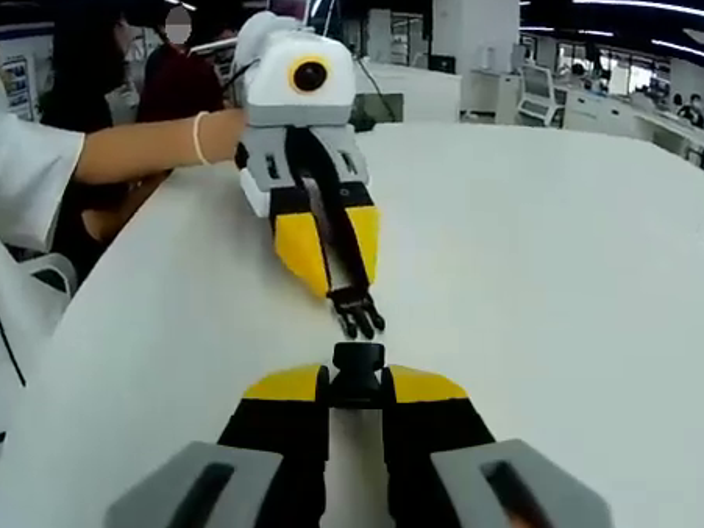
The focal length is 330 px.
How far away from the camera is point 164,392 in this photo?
0.418 feet

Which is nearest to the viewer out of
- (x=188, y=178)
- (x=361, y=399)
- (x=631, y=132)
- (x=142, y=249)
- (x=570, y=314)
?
(x=361, y=399)

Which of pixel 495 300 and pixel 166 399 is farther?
pixel 495 300

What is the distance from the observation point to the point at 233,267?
0.207m

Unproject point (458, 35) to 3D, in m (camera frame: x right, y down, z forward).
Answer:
(1.473, -3.112, 3.552)

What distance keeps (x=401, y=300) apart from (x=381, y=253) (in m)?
0.046

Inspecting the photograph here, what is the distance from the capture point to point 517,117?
113.98 inches

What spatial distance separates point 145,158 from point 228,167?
106mm

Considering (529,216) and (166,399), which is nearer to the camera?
(166,399)

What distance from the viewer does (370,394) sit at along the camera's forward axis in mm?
111

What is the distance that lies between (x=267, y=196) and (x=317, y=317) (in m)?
0.073

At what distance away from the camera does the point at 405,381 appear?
0.327 ft

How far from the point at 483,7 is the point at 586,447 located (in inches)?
198.54

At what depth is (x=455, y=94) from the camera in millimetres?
1770

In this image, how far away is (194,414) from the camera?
0.121 m

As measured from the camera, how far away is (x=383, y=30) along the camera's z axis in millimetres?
4537

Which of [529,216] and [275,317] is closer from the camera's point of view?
[275,317]

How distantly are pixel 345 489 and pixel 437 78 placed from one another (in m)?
2.091

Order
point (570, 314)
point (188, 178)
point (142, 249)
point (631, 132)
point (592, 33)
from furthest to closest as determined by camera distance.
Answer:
point (592, 33)
point (631, 132)
point (188, 178)
point (142, 249)
point (570, 314)

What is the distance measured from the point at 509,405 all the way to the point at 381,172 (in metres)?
0.270

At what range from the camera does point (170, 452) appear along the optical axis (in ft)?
0.341

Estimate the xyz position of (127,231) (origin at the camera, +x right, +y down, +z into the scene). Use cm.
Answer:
(-19.8, -2.3, 24.1)

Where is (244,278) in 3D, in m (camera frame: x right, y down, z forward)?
(-0.067, 0.010, 0.198)
